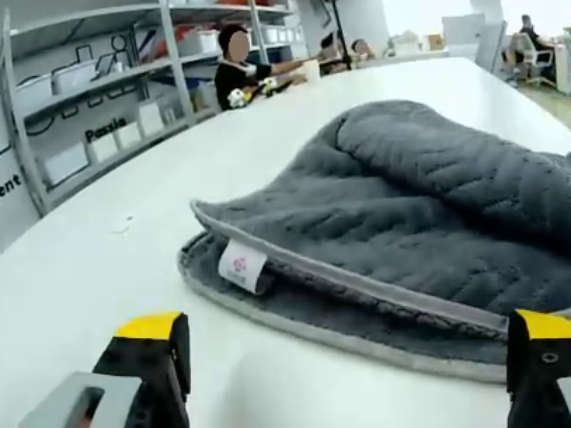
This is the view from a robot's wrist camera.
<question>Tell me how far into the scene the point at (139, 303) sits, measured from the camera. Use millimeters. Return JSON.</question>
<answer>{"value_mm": 215}</answer>
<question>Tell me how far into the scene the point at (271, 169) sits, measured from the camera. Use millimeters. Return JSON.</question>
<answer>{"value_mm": 403}</answer>
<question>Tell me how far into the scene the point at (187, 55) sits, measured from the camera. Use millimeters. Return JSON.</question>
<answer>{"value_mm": 2686}</answer>
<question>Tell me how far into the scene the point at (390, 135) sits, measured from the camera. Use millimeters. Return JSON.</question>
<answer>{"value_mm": 231}</answer>
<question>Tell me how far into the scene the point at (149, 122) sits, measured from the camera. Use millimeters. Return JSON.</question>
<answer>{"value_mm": 2358}</answer>
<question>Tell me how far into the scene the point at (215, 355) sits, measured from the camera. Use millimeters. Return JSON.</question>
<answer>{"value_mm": 153}</answer>
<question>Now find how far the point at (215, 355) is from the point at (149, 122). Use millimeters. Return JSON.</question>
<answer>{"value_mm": 2643}</answer>
